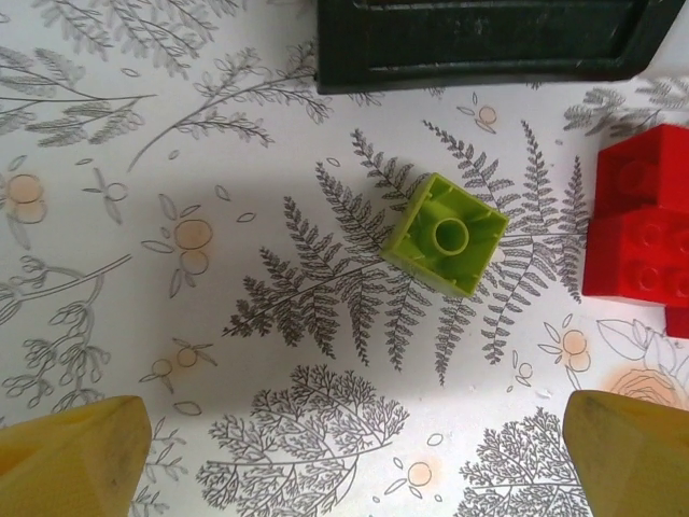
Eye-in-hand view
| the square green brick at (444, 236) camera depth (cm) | 15 |
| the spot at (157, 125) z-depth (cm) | 15 |
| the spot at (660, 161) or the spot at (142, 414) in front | spot at (142, 414) |
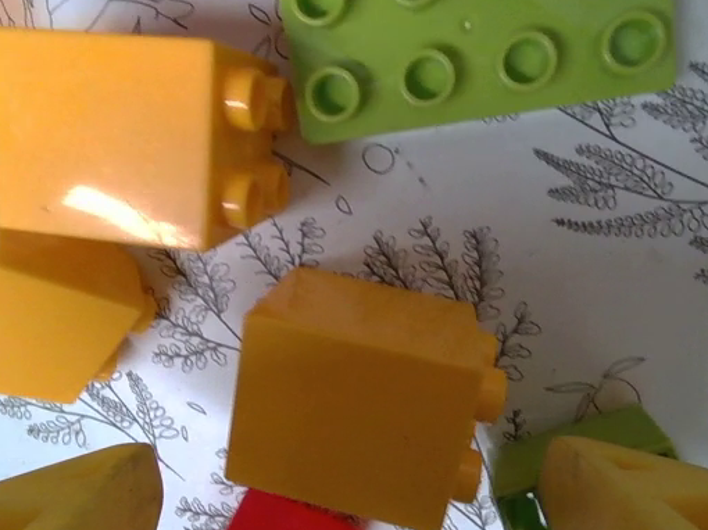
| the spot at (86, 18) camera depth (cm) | 11 |
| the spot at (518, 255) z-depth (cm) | 11 |
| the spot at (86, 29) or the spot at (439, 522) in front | spot at (439, 522) |
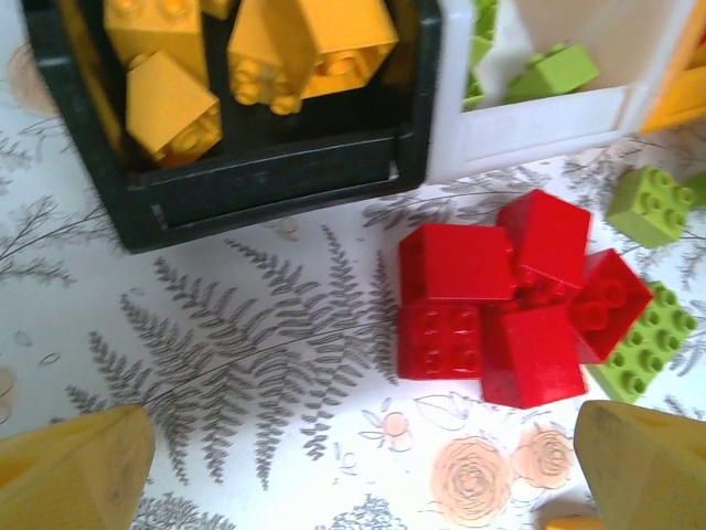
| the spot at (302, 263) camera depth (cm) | 19 |
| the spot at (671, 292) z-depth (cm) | 22 |
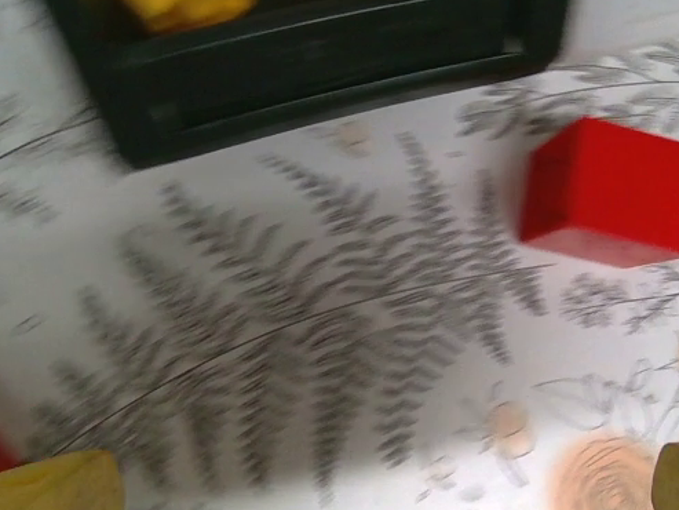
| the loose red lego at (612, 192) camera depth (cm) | 14 |
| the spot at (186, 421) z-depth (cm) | 15 |
